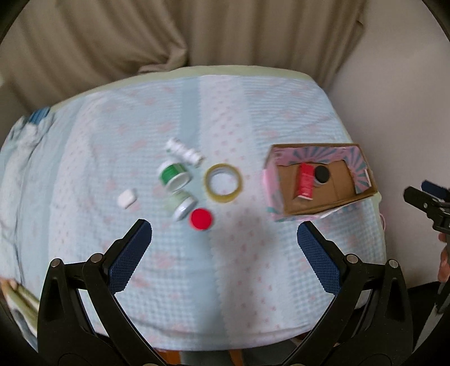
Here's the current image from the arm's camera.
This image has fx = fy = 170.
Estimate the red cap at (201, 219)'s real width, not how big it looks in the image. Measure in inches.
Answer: ~2.2 inches.
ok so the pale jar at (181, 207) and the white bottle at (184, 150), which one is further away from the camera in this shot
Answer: The white bottle.
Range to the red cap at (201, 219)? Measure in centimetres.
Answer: ~38.9 centimetres.
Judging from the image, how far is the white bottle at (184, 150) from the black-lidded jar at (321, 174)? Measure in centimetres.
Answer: ~38.7 centimetres.
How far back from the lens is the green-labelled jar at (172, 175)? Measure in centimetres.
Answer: ~40.6 centimetres.
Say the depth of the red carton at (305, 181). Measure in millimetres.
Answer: ~423 millimetres.
